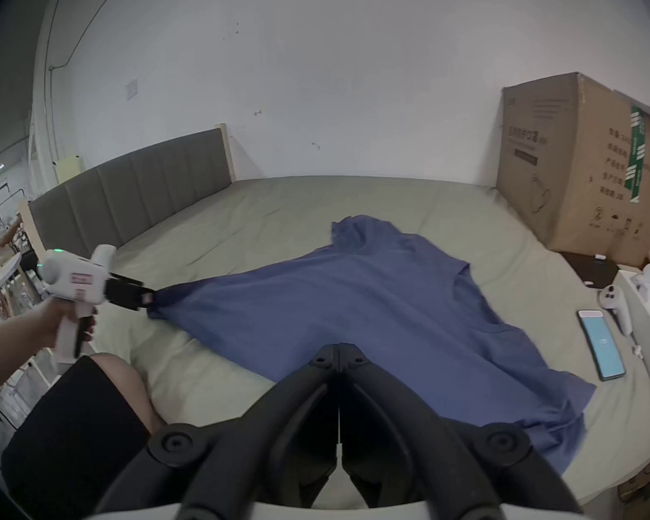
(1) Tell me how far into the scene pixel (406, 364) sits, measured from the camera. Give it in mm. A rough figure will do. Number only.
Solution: 292
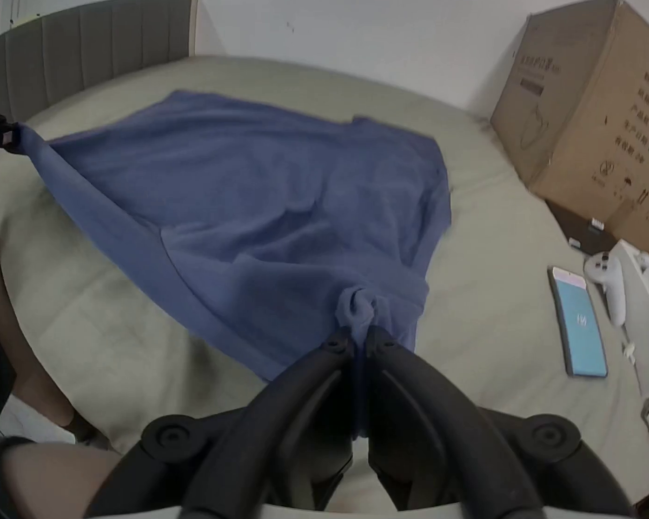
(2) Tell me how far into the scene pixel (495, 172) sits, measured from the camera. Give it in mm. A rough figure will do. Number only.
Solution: 459
